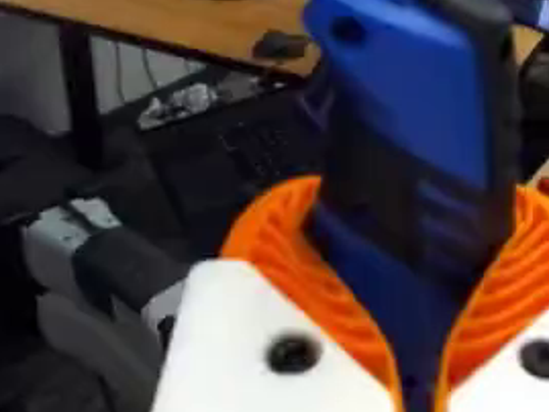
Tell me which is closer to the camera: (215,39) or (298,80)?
(298,80)

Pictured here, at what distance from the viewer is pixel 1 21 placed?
279.3cm

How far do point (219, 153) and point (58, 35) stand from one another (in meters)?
2.064

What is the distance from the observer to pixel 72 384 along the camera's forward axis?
7.248ft

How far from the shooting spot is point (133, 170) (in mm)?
3091

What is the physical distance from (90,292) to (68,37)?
93.06 inches

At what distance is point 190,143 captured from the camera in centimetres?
120.3

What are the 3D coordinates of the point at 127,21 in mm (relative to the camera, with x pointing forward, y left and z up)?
(2055, 389, 498)

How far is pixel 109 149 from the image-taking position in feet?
10.654

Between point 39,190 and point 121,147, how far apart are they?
135.3cm

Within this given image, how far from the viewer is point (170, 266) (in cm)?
56.9

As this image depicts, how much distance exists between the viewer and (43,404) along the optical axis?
2147mm

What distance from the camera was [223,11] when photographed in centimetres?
212.5

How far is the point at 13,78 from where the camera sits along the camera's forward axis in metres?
2.927

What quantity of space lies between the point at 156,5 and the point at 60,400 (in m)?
1.111

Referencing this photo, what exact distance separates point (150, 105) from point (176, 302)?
124.03 inches

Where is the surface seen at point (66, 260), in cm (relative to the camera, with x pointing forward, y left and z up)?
(60.3, 15.4, -4.0)

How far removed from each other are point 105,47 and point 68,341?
2.811 m

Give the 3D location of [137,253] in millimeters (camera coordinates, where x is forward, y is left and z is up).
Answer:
(581, 99, -34)
